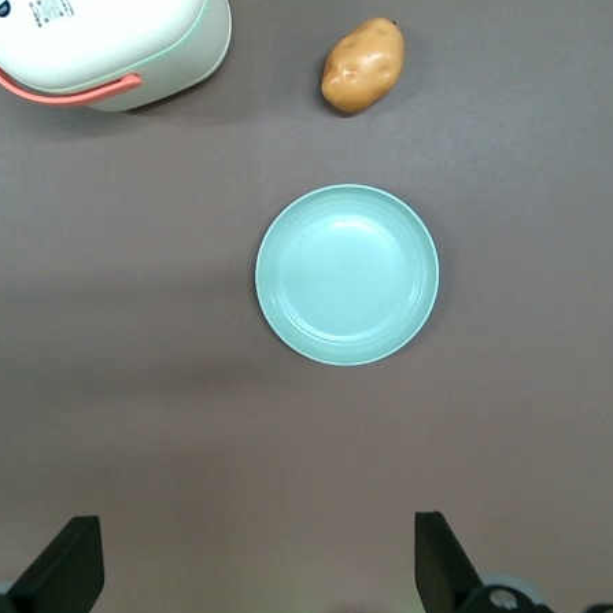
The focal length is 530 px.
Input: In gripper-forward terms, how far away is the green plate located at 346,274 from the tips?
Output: 44.2 cm
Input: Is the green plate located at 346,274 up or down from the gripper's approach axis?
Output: up
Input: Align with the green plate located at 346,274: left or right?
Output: right
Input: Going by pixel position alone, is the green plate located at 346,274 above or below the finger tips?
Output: above
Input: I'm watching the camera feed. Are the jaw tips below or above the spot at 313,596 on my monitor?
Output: above
